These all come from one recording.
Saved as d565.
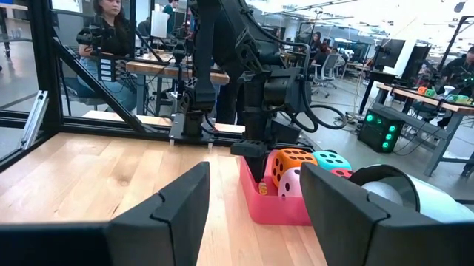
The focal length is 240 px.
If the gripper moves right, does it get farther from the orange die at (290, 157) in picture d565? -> no
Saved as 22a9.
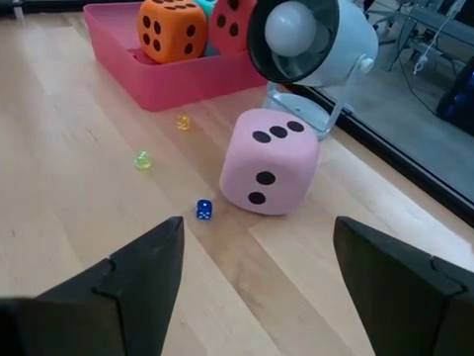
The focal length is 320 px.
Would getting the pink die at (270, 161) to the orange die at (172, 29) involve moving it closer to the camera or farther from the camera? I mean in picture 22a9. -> farther
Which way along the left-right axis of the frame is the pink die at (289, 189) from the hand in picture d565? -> right
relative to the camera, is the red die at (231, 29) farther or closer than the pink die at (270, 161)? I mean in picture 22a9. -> farther
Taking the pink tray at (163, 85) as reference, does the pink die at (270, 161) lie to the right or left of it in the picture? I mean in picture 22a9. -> right
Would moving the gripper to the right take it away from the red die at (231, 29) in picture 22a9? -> yes
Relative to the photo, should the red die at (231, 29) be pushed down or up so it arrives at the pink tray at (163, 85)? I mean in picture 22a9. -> down
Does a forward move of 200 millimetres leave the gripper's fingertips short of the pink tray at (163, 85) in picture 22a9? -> yes
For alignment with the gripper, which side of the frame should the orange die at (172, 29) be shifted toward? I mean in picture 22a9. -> right
